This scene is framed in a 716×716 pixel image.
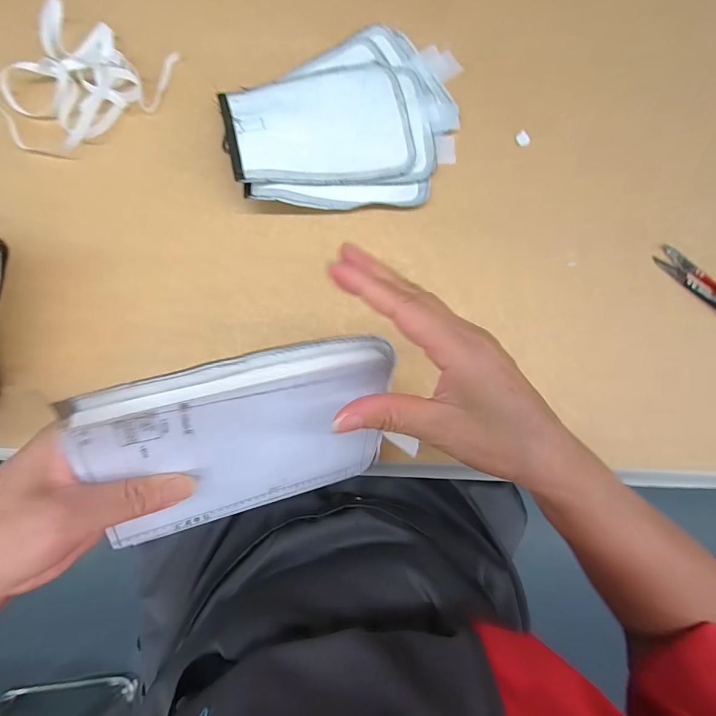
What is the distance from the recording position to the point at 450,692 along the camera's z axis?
7.90 inches

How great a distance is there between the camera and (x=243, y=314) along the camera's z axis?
1.243 feet

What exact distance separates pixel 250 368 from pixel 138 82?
385 mm

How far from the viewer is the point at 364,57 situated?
401 mm

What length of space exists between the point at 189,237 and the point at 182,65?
193 mm

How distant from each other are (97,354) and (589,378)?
0.48 metres

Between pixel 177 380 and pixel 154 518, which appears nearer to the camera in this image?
pixel 177 380

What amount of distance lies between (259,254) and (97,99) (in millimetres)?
228

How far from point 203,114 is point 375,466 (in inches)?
17.79

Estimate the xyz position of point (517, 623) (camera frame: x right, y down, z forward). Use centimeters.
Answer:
(16.3, 27.2, 38.4)

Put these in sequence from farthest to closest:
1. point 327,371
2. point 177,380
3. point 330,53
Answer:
point 330,53 > point 327,371 > point 177,380

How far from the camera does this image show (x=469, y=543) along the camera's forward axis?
401 mm

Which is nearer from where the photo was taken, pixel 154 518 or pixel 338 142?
pixel 154 518

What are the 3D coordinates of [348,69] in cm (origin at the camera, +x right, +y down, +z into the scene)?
(-1.0, -30.5, 39.7)

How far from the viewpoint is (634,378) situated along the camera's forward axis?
14.16 inches

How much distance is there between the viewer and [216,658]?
0.931 feet

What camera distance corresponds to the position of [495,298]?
37.6 cm

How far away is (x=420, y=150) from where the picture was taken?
0.39 metres

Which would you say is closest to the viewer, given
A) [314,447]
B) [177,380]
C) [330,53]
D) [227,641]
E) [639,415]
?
[177,380]

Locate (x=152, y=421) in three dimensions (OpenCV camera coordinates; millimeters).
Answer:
(-105, 33, 192)

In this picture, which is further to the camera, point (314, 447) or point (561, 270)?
point (561, 270)

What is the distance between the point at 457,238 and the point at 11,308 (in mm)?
456

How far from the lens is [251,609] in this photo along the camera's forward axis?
323 mm
